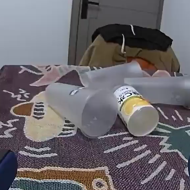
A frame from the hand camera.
the patterned woven cloth at (66, 158) depth estimate ... 0.288 meters
the yellow-and-white printed cup at (136, 110) depth estimate ... 0.343 meters
point (48, 36) depth estimate ... 1.728 meters
point (89, 160) depth estimate ... 0.294 meters
point (19, 79) depth estimate ... 0.545 meters
point (48, 189) depth estimate ... 0.229 meters
point (77, 40) compared to point (104, 37), nearer ... point (104, 37)
camera range to point (71, 68) ... 0.609 meters
